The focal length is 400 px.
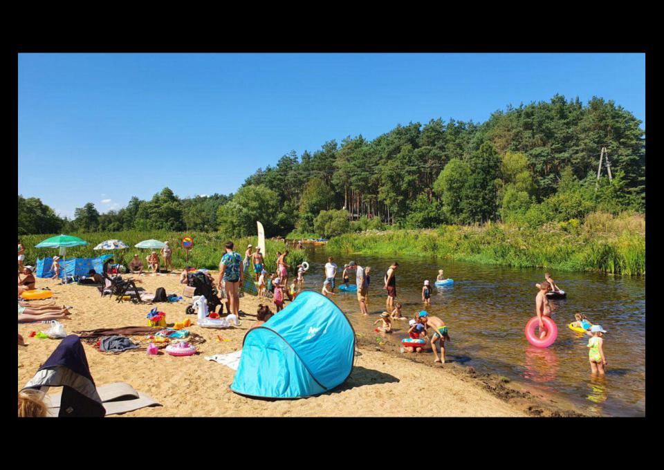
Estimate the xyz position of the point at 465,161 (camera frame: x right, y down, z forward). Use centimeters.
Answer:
(2110, -1167, 6275)

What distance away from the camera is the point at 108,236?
34.2m

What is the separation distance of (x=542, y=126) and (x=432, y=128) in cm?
1817

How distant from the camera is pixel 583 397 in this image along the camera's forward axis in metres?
7.23

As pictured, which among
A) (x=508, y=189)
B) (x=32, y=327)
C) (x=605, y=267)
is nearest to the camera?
(x=32, y=327)

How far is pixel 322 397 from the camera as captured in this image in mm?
6363

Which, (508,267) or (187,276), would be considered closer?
(187,276)

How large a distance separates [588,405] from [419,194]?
56.2 meters

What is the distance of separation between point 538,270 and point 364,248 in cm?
1987

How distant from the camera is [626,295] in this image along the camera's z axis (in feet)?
52.2

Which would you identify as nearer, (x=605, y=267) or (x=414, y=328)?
(x=414, y=328)

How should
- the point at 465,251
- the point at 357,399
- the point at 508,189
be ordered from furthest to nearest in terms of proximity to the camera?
the point at 508,189
the point at 465,251
the point at 357,399

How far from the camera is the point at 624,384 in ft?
25.4

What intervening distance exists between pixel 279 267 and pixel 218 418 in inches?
506

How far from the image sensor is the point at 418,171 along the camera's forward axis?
63031 mm

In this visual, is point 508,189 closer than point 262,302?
No

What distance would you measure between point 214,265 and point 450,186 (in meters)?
36.7

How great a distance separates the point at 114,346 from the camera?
8.07 meters

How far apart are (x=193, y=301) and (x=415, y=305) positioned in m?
8.27

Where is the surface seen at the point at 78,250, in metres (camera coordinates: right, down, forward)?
(-14.73, 0.90, 23.02)

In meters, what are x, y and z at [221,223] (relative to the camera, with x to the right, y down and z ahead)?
(-16.22, -1.68, 58.22)

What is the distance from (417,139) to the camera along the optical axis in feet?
233

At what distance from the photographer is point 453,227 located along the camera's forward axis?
40.8m
